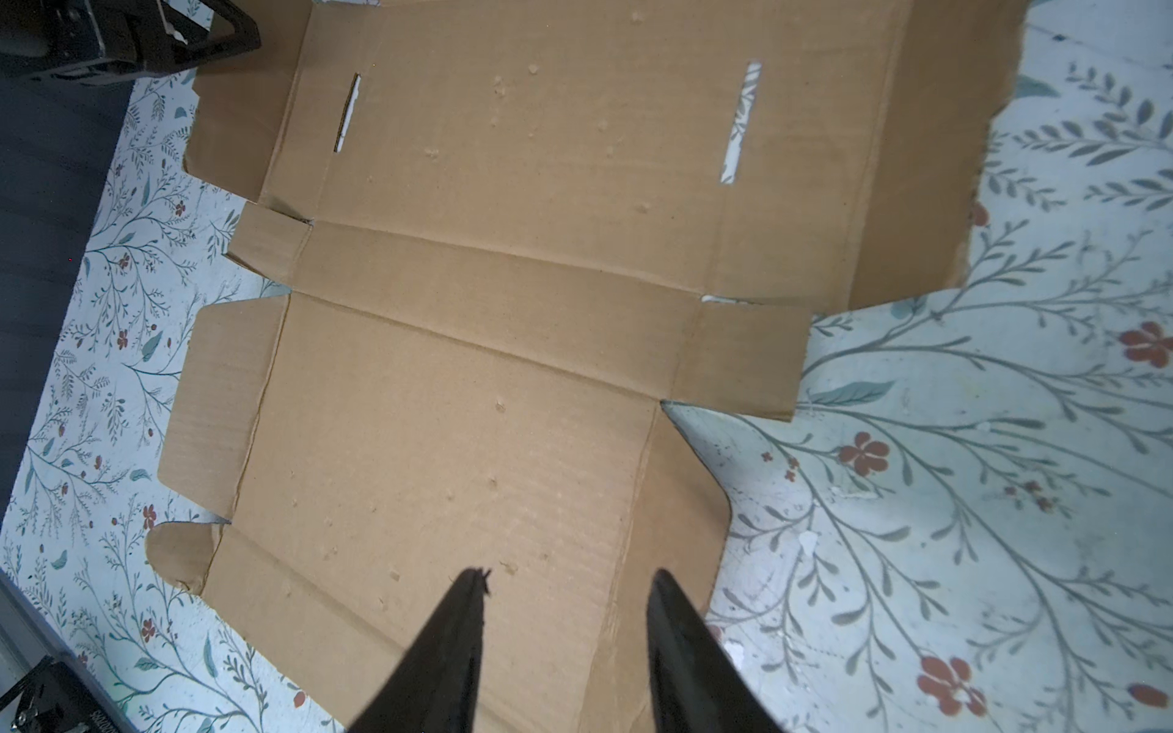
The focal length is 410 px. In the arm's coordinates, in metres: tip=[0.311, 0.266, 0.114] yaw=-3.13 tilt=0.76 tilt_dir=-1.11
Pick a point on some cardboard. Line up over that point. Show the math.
Cardboard: pixel (527, 266)
Spot straight below the gripper: (645, 519)
Gap right in the picture ≈ -0.060 m
Gap up in the picture ≈ 0.122 m
Picture right, in the arm's axes = (cos(yaw), sin(yaw)) = (cos(-3.13), sin(-3.13)) = (-1.000, -0.012)
Picture up, in the arm's axes = (-sin(yaw), cos(yaw)) = (0.012, -1.000)
Move = gap right · picture right + gap up · picture up = -0.060 · (-1.000, -0.012) + 0.122 · (0.012, -1.000) = (0.061, -0.121) m
Target = tip + move = (0.311, 0.266) + (0.061, -0.121) = (0.372, 0.145) m
Length of the move = √(0.061² + (-0.121)²) = 0.136 m
Lined up before moving (within 0.02 m)? 0.136 ≥ 0.02, so no
